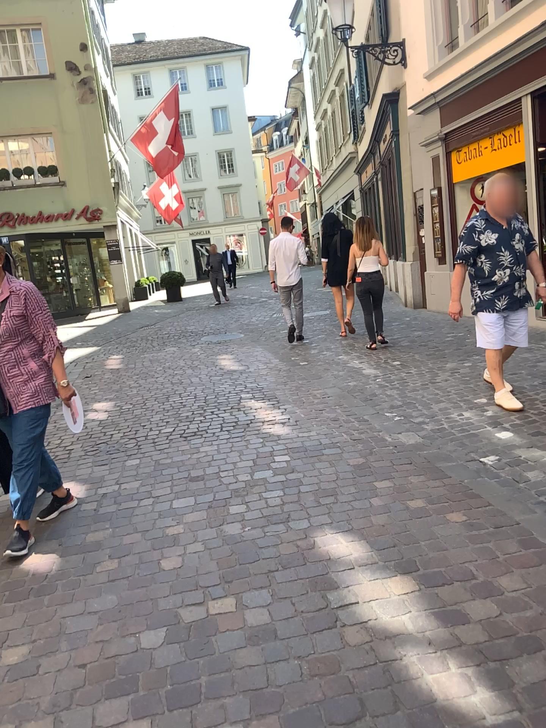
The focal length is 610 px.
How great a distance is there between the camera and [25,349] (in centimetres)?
297

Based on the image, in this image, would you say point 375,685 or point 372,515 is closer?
point 375,685

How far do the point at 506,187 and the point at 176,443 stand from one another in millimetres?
2962

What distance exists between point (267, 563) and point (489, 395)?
9.70 feet

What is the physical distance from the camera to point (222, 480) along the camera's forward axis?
11.6 ft

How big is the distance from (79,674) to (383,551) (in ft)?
4.14

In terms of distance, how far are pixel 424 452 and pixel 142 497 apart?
171 centimetres

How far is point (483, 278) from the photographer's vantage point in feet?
14.2

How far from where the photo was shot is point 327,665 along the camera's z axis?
6.24ft

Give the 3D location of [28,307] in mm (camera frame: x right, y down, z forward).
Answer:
(-1210, -270, 2990)

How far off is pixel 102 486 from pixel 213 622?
1.72 m

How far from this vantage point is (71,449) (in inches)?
181

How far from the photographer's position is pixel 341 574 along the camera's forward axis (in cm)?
242

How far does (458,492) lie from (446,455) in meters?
0.58

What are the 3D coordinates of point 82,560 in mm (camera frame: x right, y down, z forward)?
(-875, 905, 2771)

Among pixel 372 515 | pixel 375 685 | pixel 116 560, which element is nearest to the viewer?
pixel 375 685

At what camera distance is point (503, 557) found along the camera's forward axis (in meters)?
2.43

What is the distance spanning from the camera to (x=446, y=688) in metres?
1.76

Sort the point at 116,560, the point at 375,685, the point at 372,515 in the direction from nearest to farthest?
the point at 375,685, the point at 116,560, the point at 372,515

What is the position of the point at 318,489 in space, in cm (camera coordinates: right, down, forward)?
(24, 69, 330)

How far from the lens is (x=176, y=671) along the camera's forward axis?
194 cm

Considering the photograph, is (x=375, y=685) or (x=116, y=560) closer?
(x=375, y=685)
